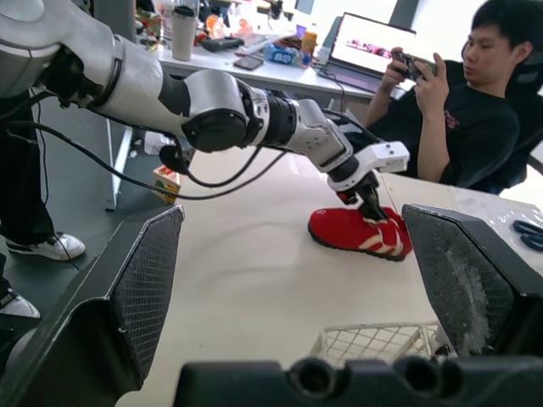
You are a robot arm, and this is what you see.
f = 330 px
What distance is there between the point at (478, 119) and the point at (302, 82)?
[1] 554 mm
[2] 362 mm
[1] 554 mm
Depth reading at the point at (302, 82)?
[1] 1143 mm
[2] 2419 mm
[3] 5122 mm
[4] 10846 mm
[1] 1143 mm
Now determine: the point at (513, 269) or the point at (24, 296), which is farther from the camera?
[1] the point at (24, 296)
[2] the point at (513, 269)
[1] the point at (24, 296)
